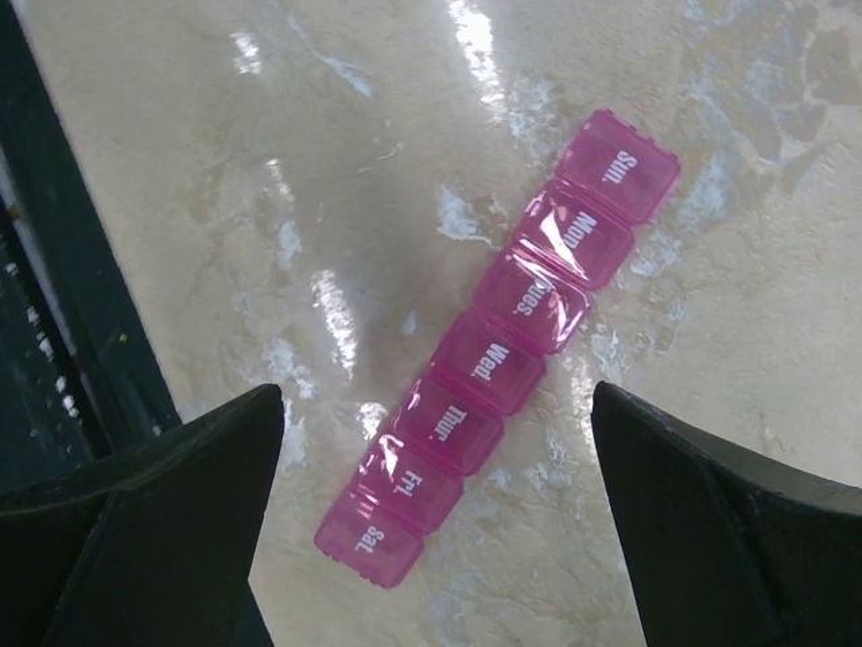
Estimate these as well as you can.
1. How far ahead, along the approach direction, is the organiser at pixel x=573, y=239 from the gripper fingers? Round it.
0.07m
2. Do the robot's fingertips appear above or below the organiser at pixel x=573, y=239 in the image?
below
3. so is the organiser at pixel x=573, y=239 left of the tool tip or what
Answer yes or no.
no
